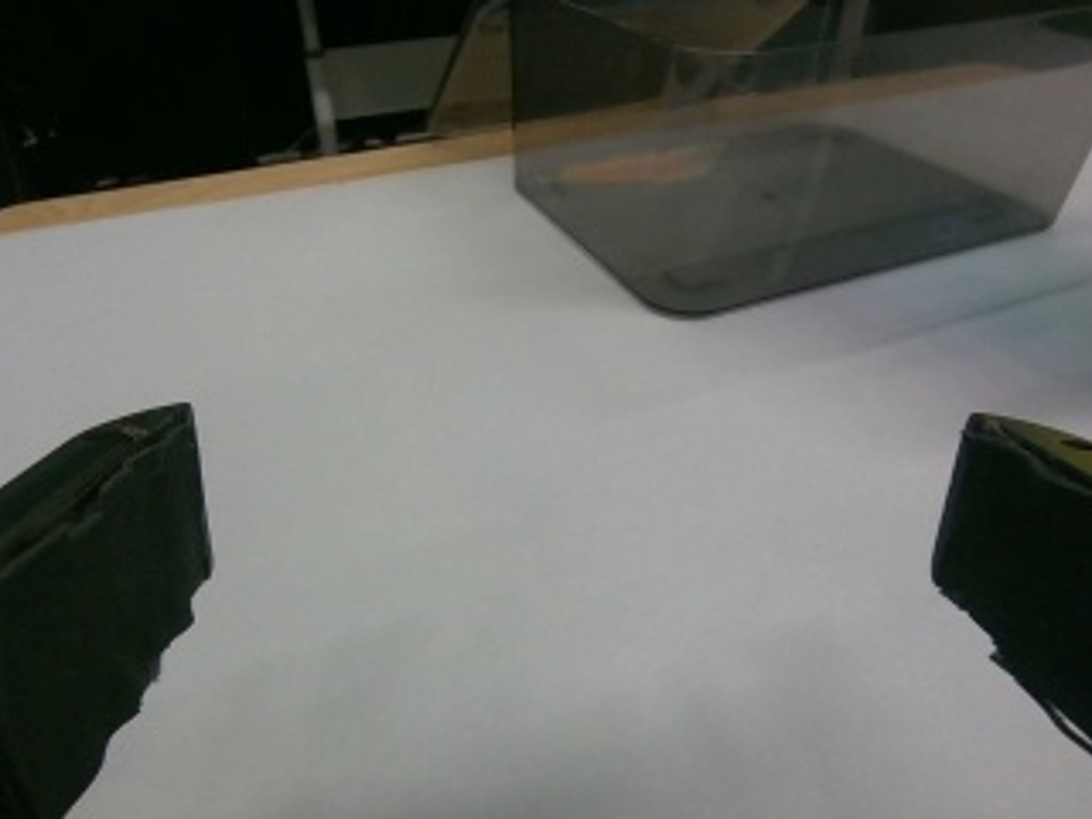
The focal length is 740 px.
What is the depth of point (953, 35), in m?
0.26
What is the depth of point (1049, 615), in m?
0.07
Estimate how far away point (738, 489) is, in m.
0.22
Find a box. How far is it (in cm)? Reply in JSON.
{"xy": [776, 145], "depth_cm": 25.8}
